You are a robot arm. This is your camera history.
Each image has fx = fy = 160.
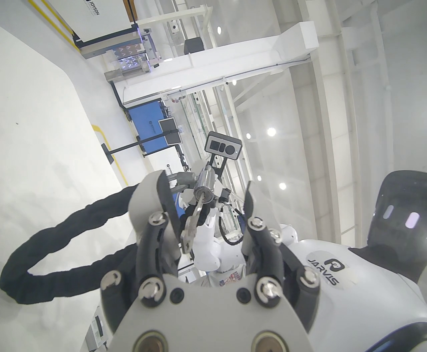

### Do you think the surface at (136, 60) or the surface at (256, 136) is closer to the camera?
the surface at (136, 60)

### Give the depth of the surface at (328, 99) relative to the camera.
approx. 3.40 m

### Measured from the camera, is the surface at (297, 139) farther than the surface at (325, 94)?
yes

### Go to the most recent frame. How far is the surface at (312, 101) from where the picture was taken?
approx. 3.98 m

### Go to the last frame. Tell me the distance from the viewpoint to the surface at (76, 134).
approx. 0.45 m

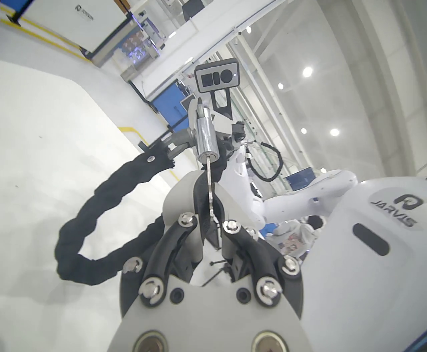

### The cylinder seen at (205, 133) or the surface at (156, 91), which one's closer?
the cylinder seen at (205, 133)

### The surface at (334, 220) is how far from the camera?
approx. 0.32 m

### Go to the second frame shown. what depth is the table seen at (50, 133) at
approx. 0.33 m

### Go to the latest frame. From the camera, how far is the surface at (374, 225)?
approx. 0.23 m

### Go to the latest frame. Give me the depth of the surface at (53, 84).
approx. 0.43 m

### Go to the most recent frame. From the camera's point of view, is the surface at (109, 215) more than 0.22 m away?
yes

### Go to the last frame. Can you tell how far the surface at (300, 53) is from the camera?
approx. 3.71 m

